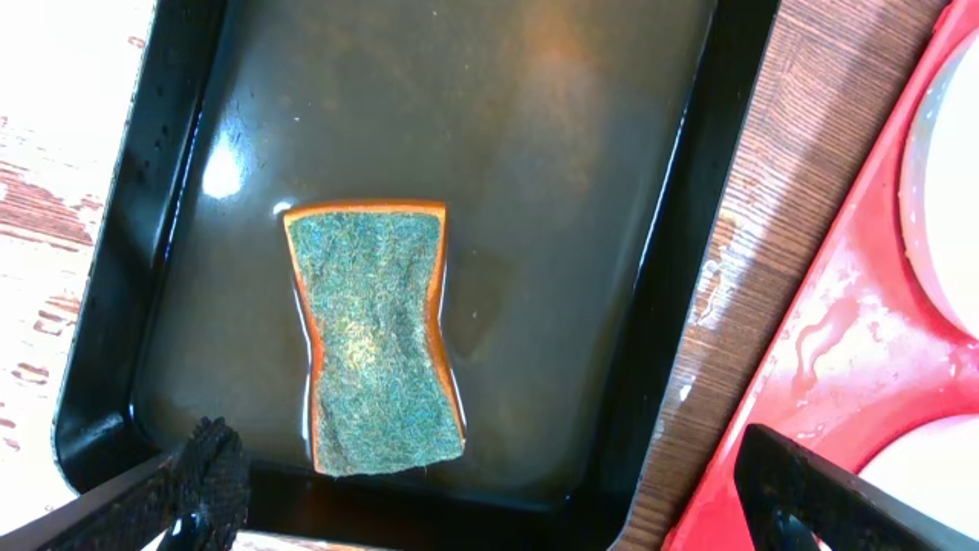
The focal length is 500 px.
the green-topped sponge major axis length = 9.9 cm
required jaw opening for the green-topped sponge = 4.7 cm
the green-topped sponge camera distance = 17.0 cm
